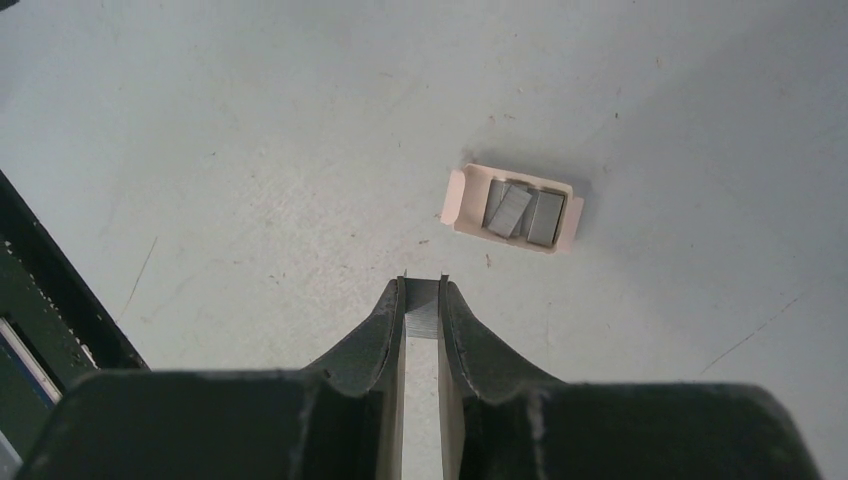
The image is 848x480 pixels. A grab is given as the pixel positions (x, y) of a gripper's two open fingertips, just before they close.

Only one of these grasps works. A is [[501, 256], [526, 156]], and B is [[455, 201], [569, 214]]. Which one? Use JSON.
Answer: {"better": "A", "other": "too_narrow"}

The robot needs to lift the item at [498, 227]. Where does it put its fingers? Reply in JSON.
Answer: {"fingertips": [[498, 261], [524, 151]]}

